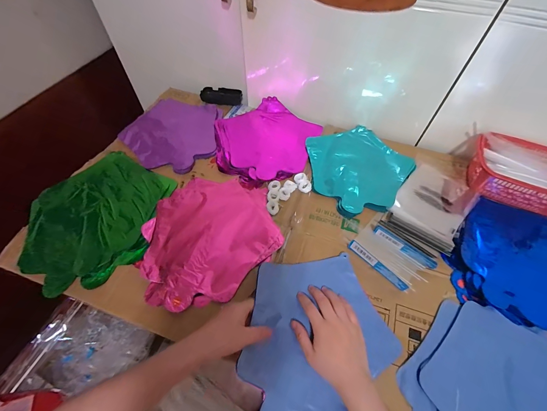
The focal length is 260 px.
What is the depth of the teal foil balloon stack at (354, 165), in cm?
57.3
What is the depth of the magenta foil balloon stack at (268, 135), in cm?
61.7
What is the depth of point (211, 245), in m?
0.476
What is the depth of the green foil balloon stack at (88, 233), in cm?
50.1
